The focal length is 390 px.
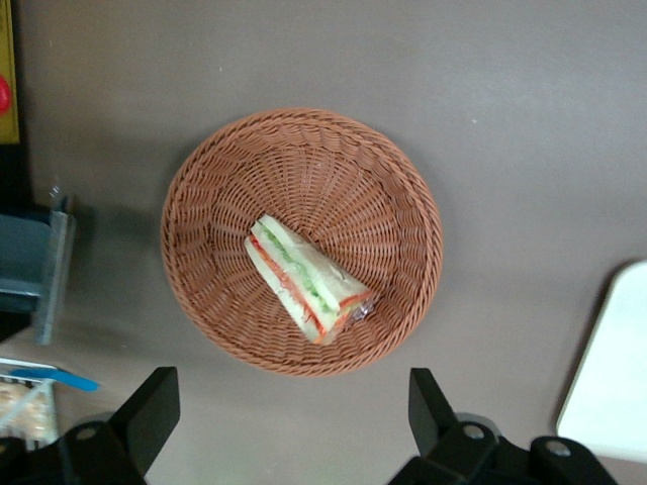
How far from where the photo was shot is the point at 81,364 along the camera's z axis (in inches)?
21.52

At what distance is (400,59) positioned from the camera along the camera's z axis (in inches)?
15.39

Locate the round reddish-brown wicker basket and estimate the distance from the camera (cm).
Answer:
[394, 202], 42.2 cm

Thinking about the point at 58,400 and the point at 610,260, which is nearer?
the point at 610,260

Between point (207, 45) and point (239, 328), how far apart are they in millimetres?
311

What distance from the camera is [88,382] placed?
0.547 m

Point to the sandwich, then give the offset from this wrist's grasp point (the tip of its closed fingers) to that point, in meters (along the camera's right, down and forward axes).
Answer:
(303, 278), offset (-0.009, -0.023, 0.209)

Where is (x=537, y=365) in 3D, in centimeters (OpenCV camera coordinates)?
(26.4, 14.7, 48.8)

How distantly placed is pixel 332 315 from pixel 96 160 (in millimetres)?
331

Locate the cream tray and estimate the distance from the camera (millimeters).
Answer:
(618, 385), 481 millimeters

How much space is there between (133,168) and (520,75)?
42.6 centimetres

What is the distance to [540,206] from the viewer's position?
0.426 m

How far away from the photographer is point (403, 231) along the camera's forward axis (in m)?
0.427

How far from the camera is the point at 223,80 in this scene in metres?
0.411

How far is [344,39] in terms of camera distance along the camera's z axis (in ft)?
1.279

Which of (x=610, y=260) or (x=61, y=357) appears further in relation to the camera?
(x=61, y=357)

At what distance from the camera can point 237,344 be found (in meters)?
0.456

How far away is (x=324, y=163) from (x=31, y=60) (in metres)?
0.333

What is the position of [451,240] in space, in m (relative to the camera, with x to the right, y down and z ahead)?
(0.143, -0.008, 0.446)

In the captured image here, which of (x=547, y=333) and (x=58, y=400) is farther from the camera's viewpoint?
(x=58, y=400)
